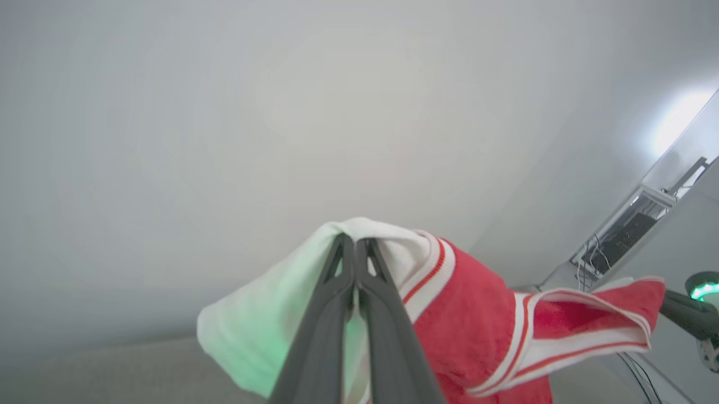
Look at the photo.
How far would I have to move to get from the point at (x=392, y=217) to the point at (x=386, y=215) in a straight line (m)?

0.013 metres

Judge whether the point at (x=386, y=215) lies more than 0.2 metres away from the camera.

yes

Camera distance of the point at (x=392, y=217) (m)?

0.442 metres

